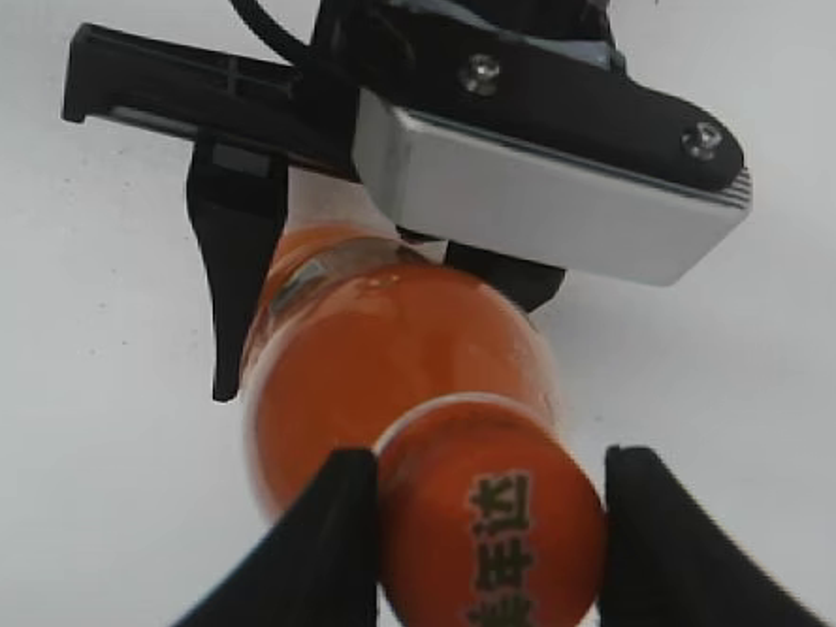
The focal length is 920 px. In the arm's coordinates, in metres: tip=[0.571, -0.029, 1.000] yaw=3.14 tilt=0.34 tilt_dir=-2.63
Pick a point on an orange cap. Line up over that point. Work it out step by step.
Orange cap: pixel (490, 552)
Spot straight below the gripper: (494, 520)
Error right in the picture: about -0.004 m
Error up in the picture: about 0.002 m
Picture right, in the arm's axes = (cos(yaw), sin(yaw)) = (cos(3.14), sin(3.14)) = (-1.000, 0.002)
Picture up, in the arm's axes = (-sin(yaw), cos(yaw)) = (-0.002, -1.000)
Move = error right * picture right + error up * picture up = -0.004 * (-1.000, 0.002) + 0.002 * (-0.002, -1.000) = (0.004, -0.002) m
New position = tip + move = (0.571, -0.029) + (0.004, -0.002) = (0.575, -0.031) m
Length of the move = sqrt(0.004^2 + (-0.002)^2) = 0.004 m
Lined up already (within 0.02 m)? 0.004 < 0.02, so yes
